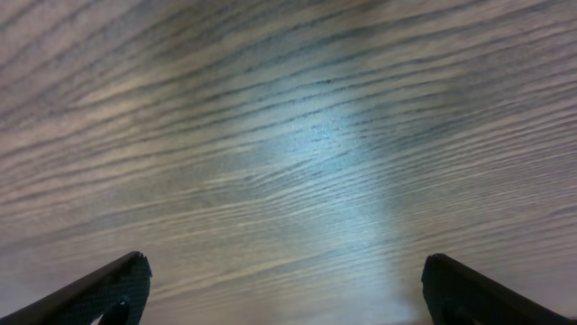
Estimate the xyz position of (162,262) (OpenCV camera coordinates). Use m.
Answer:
(-0.099, 0.081, 0.233)

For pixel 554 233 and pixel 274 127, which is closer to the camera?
pixel 274 127

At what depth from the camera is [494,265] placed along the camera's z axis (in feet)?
0.743

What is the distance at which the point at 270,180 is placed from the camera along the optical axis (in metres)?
0.168

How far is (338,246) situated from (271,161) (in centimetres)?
9.4

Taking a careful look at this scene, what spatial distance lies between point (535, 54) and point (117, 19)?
167mm

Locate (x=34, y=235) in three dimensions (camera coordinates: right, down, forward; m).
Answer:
(-0.184, 0.054, 0.212)

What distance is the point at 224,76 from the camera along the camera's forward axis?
12.7 cm

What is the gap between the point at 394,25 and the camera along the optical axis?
0.111m

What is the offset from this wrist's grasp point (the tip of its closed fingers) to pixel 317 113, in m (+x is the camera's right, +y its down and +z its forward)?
(0.015, -0.057, 0.043)

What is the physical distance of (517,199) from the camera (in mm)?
176

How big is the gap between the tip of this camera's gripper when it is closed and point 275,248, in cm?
12.5

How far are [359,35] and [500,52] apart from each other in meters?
0.059

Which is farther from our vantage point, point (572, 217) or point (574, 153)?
point (572, 217)

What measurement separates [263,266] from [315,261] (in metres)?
0.042

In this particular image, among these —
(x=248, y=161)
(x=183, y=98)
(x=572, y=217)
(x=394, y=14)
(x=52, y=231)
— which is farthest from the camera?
(x=52, y=231)

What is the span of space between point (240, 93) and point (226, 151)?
3.6 cm

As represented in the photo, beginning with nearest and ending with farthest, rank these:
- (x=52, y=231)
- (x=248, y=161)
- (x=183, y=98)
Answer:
(x=183, y=98) < (x=248, y=161) < (x=52, y=231)

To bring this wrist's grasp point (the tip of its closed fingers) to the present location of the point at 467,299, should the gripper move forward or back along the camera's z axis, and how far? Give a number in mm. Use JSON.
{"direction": "back", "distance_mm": 22}

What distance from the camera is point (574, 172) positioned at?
0.524 ft

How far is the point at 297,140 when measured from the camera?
0.149 m

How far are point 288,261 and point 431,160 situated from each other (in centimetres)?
13.1

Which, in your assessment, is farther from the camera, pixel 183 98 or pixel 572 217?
pixel 572 217

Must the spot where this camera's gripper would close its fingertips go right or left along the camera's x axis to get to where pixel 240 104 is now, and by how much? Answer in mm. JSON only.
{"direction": "left", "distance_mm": 21}

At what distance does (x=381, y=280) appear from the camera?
24.6cm

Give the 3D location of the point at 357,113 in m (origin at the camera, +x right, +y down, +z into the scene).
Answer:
(0.034, -0.023, 0.138)

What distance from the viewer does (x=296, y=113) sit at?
13.8cm
